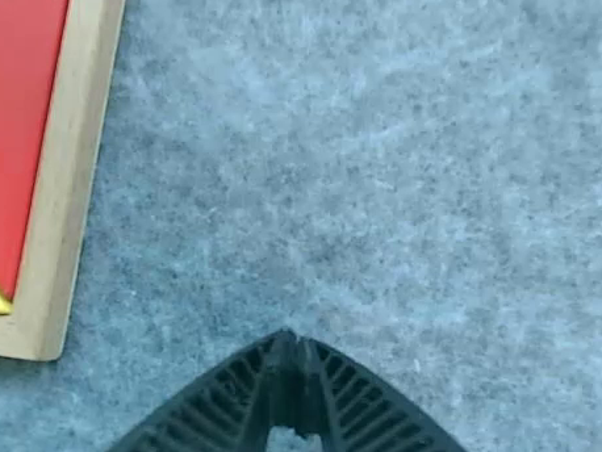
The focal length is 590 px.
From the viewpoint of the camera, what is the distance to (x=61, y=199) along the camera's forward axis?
5.66 inches

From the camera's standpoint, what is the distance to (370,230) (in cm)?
13.8

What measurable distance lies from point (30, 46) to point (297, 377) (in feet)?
0.34

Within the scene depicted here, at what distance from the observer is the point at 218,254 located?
0.14m

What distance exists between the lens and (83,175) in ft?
0.48

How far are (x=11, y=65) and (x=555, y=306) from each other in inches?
5.55

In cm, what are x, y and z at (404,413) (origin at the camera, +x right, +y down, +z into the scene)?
(1.7, 3.2, 9.9)

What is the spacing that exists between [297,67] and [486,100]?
0.05 metres

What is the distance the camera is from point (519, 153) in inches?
5.32

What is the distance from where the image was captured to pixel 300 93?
0.14 m

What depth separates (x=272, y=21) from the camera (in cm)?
14.9

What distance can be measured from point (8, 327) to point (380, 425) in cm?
9.2

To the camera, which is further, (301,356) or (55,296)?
(55,296)

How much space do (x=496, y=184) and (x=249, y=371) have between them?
0.07 m

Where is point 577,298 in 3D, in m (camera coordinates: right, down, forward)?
(0.062, 0.016, 0.129)

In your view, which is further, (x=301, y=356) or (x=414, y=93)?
(x=414, y=93)

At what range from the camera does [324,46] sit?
146 millimetres

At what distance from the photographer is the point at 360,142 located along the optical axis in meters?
0.14

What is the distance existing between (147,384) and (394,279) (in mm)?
64

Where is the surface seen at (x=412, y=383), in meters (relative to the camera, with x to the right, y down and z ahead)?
(0.025, 0.036, 0.132)

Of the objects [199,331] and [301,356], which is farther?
[199,331]
